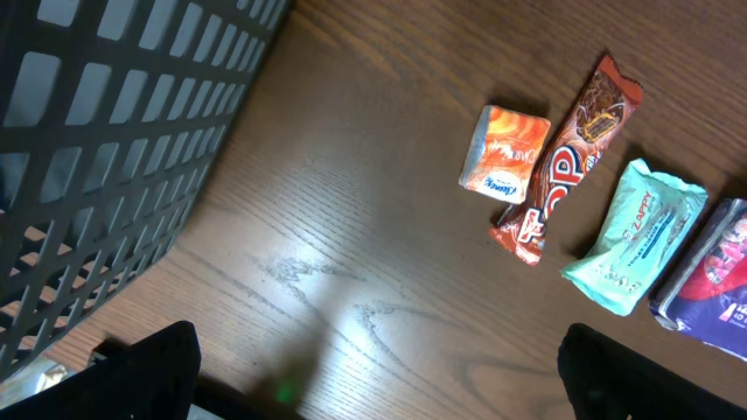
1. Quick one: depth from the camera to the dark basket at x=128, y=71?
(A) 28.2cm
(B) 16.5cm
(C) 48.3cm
(B)
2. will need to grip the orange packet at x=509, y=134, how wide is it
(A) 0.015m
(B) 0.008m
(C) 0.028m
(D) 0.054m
(D)
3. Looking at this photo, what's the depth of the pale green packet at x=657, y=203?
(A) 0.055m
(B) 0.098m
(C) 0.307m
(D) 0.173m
(C)
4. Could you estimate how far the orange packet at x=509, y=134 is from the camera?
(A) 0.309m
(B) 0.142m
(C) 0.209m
(A)
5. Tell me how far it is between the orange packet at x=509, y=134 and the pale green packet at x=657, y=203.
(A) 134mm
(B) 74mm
(A)
